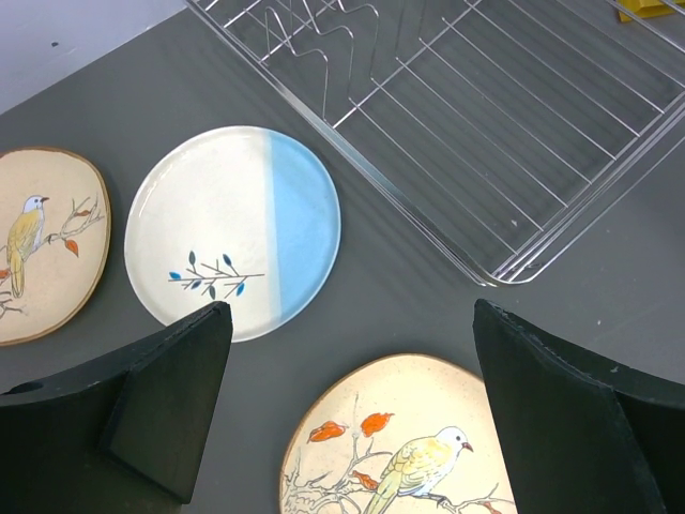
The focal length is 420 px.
the spot at (654, 282) distance to camera	0.343 m
sensor-to-spot at (450, 360) distance	0.348 m
the spot at (90, 30) distance from viewpoint	0.440 m
